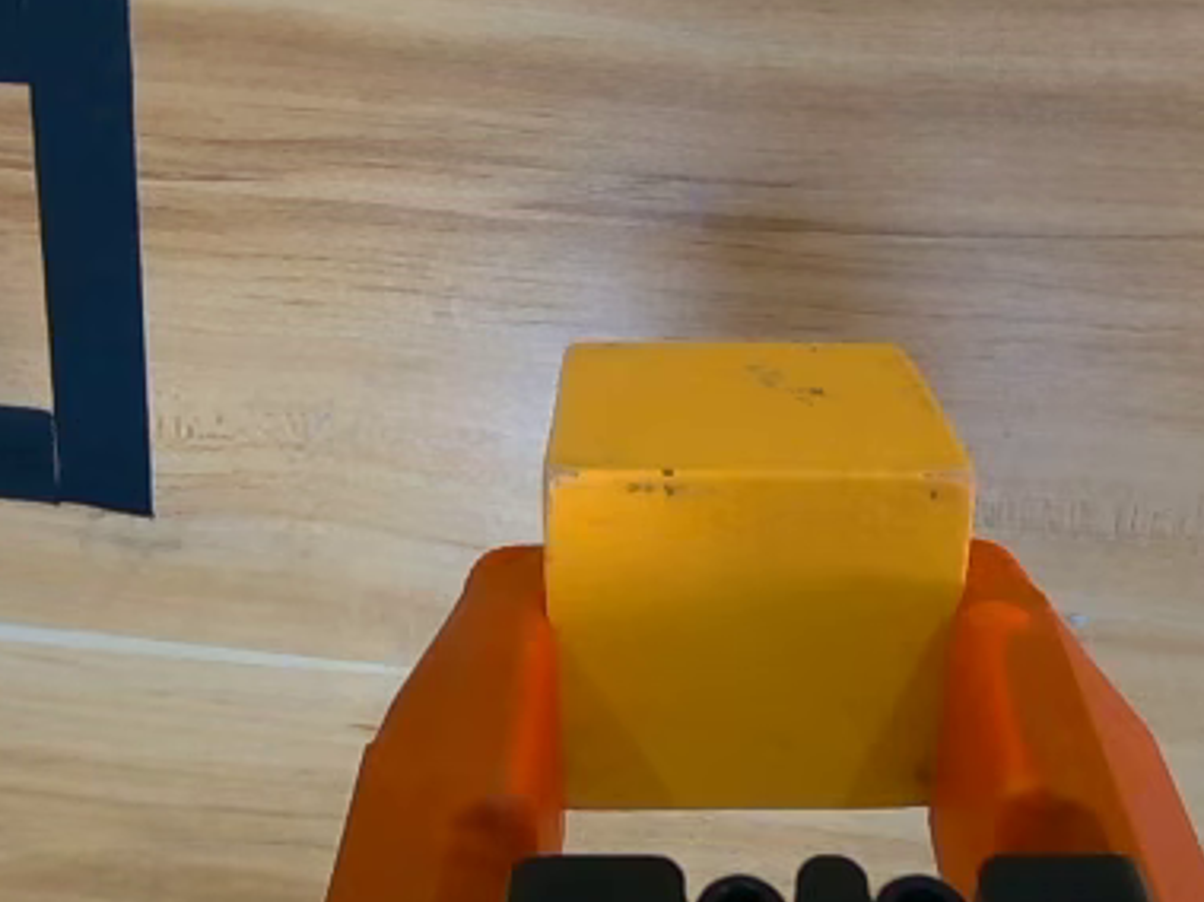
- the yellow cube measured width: 0.041 meters.
